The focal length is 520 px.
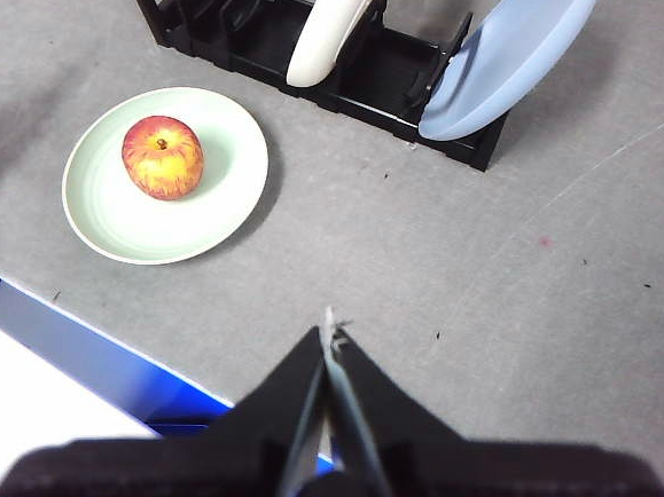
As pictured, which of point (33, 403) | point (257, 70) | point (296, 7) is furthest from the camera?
point (296, 7)

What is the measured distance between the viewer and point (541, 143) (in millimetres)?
513

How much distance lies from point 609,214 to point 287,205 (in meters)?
0.299

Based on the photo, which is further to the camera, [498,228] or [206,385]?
[498,228]

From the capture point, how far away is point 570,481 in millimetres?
54

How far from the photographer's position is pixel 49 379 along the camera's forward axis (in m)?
0.444

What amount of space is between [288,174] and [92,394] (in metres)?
0.265

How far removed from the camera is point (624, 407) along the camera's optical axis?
0.413 meters

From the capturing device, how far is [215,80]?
56.9 cm

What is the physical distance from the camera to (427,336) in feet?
1.456

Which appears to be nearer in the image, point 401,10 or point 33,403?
point 33,403

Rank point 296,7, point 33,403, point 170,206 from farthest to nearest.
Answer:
point 296,7 > point 170,206 > point 33,403

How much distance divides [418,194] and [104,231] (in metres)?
0.298

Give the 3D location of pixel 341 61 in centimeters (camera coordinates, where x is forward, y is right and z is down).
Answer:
(48.3, 0.9, -17.6)

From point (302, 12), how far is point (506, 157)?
0.288 m

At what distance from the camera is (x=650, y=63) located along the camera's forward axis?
1.785 ft

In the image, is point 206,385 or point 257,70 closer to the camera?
point 206,385

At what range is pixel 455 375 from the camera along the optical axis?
43.0 centimetres

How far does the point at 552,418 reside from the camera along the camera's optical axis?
1.353 feet

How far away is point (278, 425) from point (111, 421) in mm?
403

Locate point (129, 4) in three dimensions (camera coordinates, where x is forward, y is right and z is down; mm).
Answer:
(622, -245, -297)

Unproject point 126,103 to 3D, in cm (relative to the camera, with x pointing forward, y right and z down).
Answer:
(52.9, -21.1, -14.9)

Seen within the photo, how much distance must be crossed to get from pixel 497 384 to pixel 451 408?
0.140 feet
